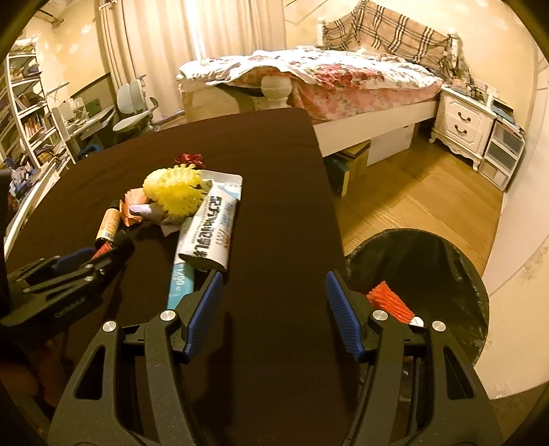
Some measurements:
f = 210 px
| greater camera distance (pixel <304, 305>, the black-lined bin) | black-lined bin |
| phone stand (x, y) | Phone stand not found |
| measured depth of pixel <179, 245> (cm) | 15.3 |
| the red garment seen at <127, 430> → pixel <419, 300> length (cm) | Can't see any red garment |
